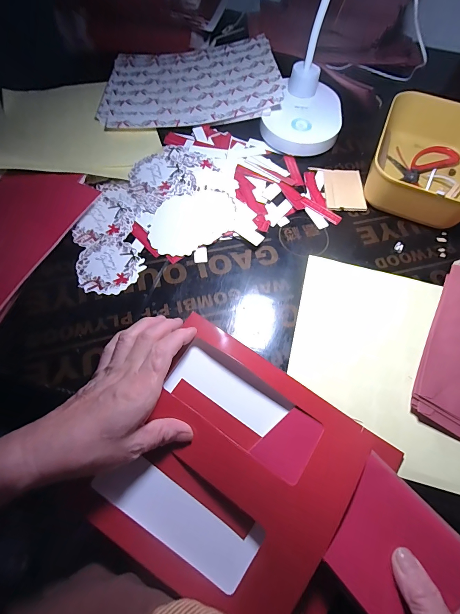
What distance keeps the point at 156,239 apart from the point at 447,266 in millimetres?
354

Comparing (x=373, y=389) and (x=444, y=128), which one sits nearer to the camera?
(x=373, y=389)

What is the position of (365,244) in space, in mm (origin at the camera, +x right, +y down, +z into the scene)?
(170, -79, 391)

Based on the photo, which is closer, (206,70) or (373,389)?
(373,389)

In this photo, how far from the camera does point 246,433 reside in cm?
28.4

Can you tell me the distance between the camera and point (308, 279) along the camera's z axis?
363mm

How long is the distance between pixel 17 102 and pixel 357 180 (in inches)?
21.24

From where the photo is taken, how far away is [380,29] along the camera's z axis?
0.519 m

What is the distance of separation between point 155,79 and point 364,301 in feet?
1.612

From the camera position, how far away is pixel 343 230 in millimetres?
398

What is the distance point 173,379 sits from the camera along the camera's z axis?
0.303 m

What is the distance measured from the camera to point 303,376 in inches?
12.31

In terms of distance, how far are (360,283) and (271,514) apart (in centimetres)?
25.8

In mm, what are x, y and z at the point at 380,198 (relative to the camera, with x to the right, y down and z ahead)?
(192, -139, 397)

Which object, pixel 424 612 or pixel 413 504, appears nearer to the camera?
pixel 424 612

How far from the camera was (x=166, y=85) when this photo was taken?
20.11 inches

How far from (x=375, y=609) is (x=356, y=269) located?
307mm

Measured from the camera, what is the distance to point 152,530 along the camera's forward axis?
0.265 meters

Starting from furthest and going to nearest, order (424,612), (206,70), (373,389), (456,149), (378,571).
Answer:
(206,70) → (456,149) → (373,389) → (378,571) → (424,612)

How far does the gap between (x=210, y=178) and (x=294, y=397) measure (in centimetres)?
29.7

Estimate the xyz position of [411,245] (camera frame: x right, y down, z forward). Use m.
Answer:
(0.228, -0.078, 0.391)

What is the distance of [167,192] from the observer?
39.8 cm

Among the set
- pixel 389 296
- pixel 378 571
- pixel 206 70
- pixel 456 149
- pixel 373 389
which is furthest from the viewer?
pixel 206 70
